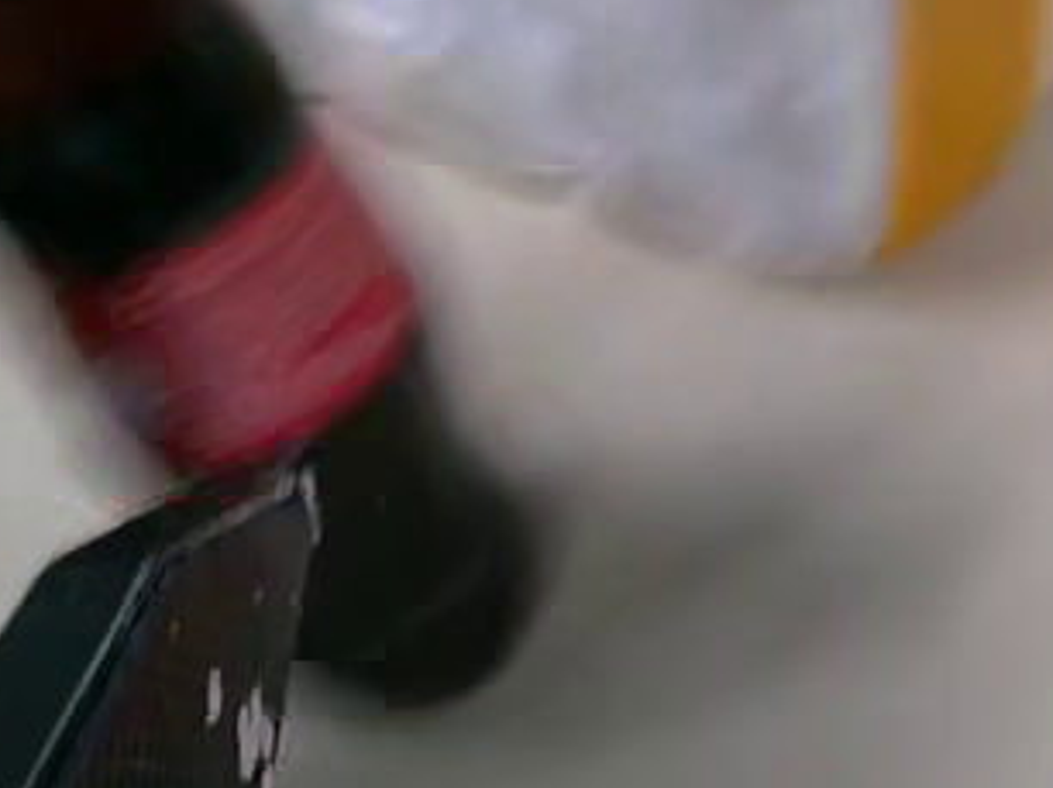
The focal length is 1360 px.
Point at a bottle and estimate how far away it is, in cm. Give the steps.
Location: (228, 287)
Edges: (1, 226), (271, 49)
Size in the image = sqrt((271 - 1)^2 + (226 - 49)^2) = 323 px
Real size: about 3.9 cm
Depth = focal length * real size / size in the image = 1360 * 3.9 / 323 = 16.4 cm
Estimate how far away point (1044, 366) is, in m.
0.254
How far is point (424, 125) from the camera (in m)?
0.317
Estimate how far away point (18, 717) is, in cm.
6.5
